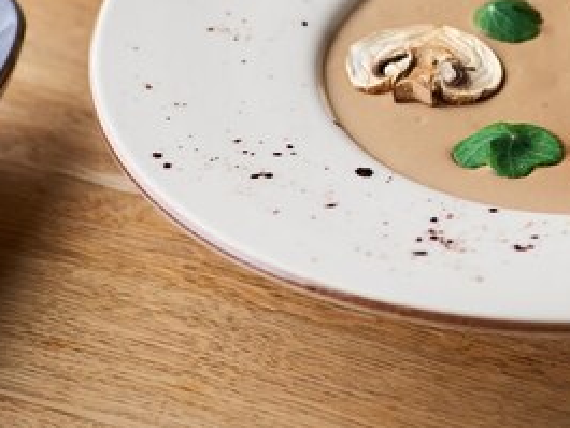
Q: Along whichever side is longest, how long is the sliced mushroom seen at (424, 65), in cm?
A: I'd guess 4.4 centimeters.
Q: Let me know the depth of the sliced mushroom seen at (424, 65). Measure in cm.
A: The depth is 74.1 centimeters.
